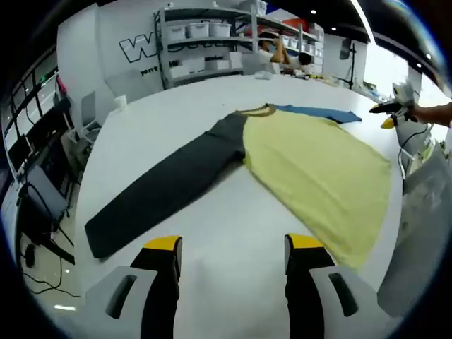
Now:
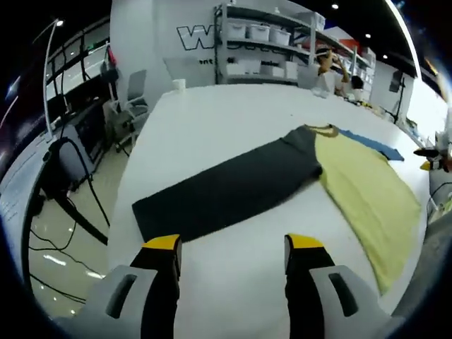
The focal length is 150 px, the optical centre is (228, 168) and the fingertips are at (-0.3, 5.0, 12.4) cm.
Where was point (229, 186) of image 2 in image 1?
[153, 190]
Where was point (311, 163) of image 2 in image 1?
[233, 149]
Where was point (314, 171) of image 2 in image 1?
[232, 157]
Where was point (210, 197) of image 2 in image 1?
[139, 205]
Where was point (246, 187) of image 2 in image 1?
[167, 188]
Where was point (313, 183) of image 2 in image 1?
[239, 168]
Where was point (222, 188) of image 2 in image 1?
[148, 194]
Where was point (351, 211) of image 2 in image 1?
[284, 190]
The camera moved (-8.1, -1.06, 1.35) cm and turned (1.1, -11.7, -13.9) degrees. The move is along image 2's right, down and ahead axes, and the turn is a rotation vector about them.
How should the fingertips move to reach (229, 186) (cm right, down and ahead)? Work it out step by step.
In image 1: (153, 190)
Lens distortion: too large to triangulate
Estimated depth ≈ 22.0 cm
Right of the camera ≈ 0.0 cm
Down from the camera ≈ 2.5 cm
Offset = (right, down, depth) − fingertips = (0.0, 2.5, 22.0) − (-0.3, 5.0, 12.4) = (0.3, -2.5, 9.6) cm
Between the fingers? no
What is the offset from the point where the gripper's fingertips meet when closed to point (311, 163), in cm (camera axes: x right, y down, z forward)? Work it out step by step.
In image 1: (233, 149)
Lens distortion: too large to triangulate
Estimated depth ≈ 24.1 cm
Right of the camera ≈ 14.7 cm
Down from the camera ≈ -1.0 cm
Offset = (right, down, depth) − fingertips = (14.7, -1.0, 24.1) − (-0.3, 5.0, 12.4) = (15.0, -6.0, 11.7) cm
Between the fingers? no
